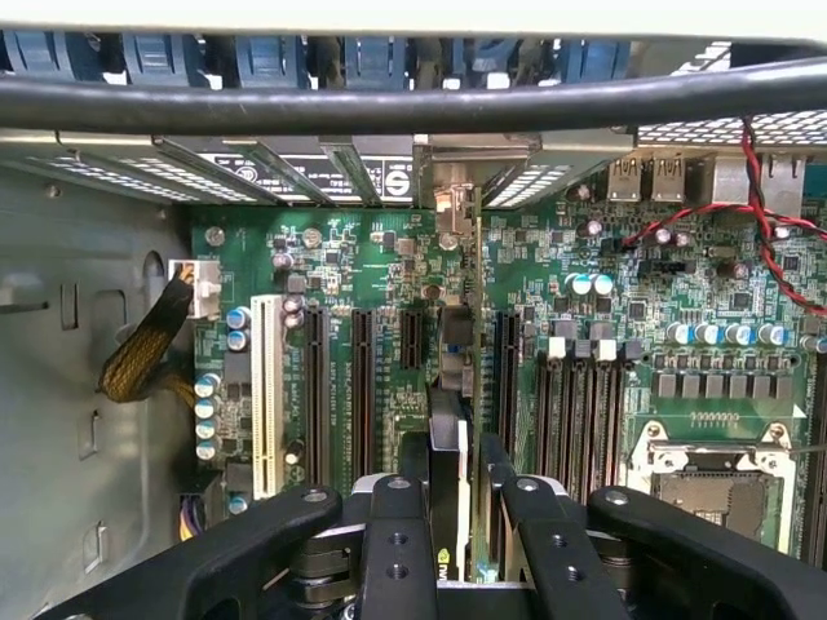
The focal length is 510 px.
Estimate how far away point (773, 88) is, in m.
0.075
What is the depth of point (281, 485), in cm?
22.1
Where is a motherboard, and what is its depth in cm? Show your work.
Position in the image: (650, 367)
Opposite edges: (197, 340), (815, 383)
Apparent span = √((815 − 197)² + (383 − 340)²) = 619 px
Actual span ≈ 27.5 cm
Depth = focal length × actual span ÷ apparent span = 510 × 27.5 ÷ 619 = 22.7 cm
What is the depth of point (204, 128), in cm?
8.2
